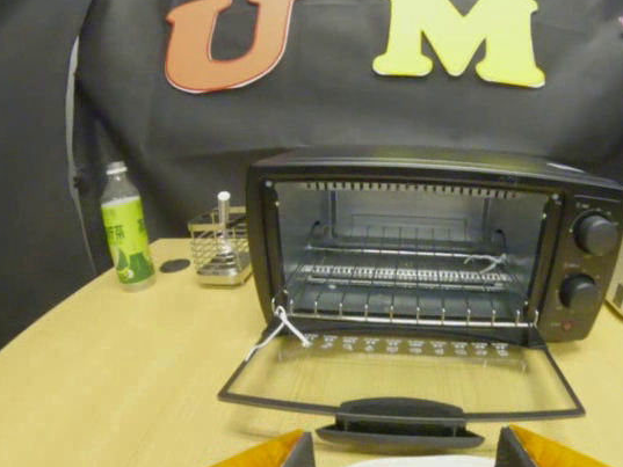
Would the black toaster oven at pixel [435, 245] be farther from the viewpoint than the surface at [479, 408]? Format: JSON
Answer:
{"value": true}
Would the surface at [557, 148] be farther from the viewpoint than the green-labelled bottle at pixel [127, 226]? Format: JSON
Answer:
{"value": true}
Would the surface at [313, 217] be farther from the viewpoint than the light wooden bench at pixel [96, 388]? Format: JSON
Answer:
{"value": true}
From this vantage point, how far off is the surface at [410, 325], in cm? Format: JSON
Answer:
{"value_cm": 32.1}
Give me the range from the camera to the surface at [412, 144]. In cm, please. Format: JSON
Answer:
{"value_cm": 67.9}
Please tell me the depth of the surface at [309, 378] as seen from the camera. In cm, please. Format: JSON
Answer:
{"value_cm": 30.0}
